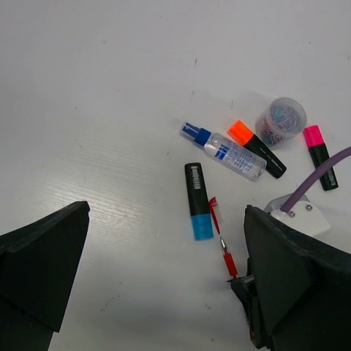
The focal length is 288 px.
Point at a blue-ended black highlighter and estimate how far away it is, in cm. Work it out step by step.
Position in the image: (198, 201)
Edges: (191, 163), (204, 239)
Span in the image = sqrt((204 - 191)^2 + (239 - 163)^2) = 77 px
Real span: about 10.3 cm
Distance from the camera = focal length * real span / span in the image = 288 * 10.3 / 77 = 38.5 cm
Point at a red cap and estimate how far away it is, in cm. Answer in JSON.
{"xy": [214, 213], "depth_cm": 40.1}
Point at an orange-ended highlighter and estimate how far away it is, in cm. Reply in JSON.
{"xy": [257, 146], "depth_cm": 42.2}
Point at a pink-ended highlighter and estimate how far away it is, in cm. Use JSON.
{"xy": [320, 155], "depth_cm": 44.2}
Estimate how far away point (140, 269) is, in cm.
36.5
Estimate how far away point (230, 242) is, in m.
0.397
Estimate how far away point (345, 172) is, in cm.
46.3
